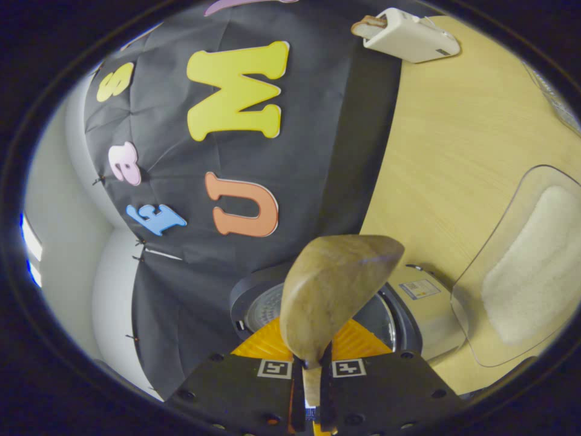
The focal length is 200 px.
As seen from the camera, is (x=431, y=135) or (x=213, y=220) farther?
(x=213, y=220)

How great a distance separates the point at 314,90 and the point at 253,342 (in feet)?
1.962

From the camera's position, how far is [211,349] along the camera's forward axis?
3.163ft

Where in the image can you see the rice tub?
(533, 267)

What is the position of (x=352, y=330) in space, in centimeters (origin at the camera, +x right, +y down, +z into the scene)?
(3.6, 7.5, 9.7)

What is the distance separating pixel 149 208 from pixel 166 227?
0.505 feet

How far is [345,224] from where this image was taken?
0.815 metres

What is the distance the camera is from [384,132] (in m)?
0.527

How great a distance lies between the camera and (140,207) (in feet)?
2.585

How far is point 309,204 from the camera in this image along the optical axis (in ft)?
2.408

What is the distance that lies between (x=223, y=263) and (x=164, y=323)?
0.696 m

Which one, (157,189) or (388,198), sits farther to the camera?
(157,189)

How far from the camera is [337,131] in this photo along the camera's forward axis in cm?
53.1

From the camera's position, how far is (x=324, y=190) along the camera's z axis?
2.248 feet

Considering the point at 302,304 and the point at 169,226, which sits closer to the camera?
the point at 302,304

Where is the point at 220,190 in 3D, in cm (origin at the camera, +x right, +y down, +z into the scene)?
(-26.3, -12.2, 71.4)

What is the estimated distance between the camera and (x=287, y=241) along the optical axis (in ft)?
2.901

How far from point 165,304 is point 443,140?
5.335 feet
